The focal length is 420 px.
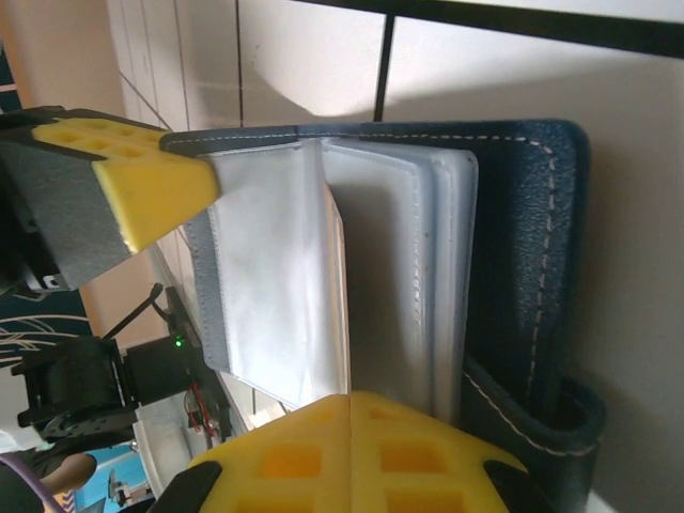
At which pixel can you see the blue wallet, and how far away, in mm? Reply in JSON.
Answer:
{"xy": [525, 266], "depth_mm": 74}

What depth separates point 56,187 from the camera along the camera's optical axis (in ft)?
0.463

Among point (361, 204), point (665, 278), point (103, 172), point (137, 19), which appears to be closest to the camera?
point (665, 278)

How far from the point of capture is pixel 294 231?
136mm

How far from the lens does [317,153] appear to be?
0.122m

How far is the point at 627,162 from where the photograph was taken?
0.204 feet

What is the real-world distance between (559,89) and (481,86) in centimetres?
1.6

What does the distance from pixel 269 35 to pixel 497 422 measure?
14.3 cm

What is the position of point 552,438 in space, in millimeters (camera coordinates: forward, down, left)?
(66, 28, -33)

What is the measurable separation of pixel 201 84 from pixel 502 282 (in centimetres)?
21.4

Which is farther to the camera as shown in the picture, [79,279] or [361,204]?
[79,279]

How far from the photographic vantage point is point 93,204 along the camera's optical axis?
0.470 ft

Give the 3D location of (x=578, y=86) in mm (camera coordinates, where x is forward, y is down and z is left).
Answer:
(66, -27, -37)

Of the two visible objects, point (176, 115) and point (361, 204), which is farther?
point (176, 115)

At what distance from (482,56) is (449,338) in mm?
54

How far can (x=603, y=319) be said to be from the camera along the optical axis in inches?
2.80

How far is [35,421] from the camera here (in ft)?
1.150

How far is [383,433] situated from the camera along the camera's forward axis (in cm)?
7.1
